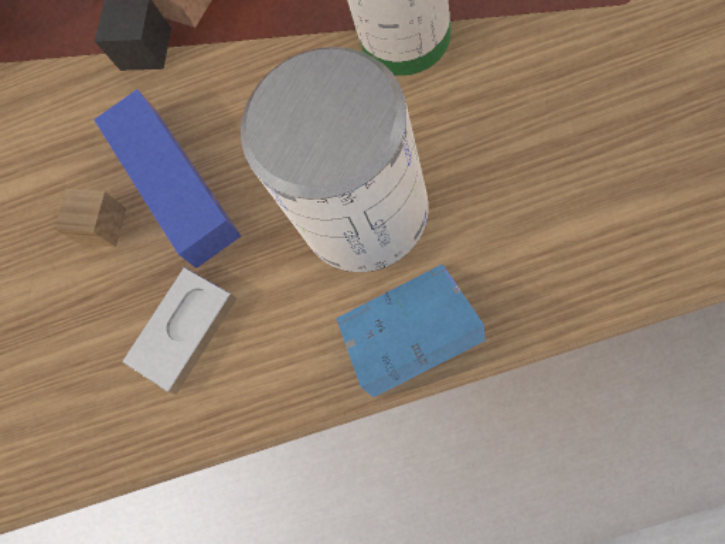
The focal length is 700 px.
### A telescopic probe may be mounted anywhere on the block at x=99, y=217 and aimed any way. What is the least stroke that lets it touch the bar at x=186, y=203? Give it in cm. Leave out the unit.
1.7

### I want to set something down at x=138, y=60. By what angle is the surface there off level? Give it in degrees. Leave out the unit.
90

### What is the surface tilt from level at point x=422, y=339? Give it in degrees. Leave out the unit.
37

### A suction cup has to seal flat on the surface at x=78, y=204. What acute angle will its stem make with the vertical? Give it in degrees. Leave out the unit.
0

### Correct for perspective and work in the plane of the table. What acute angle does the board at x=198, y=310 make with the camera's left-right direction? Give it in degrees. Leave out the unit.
59

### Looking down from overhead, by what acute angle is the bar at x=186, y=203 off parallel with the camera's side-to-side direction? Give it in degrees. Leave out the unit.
55

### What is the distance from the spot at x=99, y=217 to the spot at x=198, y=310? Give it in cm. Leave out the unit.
8.2

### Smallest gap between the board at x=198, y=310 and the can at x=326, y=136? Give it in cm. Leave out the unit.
5.1

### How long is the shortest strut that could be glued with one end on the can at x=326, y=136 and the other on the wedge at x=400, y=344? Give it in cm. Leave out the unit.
1.2

